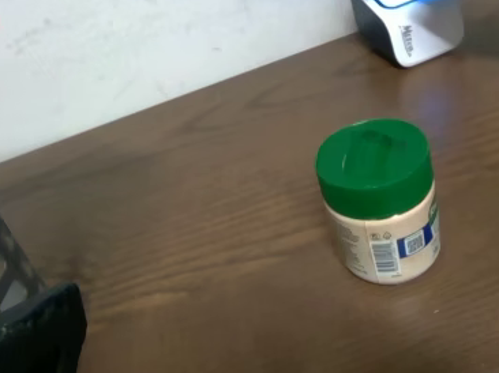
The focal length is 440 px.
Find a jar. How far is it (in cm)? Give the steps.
Pixel: (374, 165)
Edges: (366, 122), (395, 284)
Size in the image = sqrt((395 - 366)**2 + (284 - 122)**2) = 165 px
Actual size ~ 10.1 cm
Depth = focal length * actual size / size in the image = 440 * 10.1 / 165 = 26.9 cm
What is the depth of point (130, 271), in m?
0.353
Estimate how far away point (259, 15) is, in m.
0.576
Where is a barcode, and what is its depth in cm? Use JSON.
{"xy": [386, 260], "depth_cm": 26.2}
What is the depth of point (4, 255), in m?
0.247
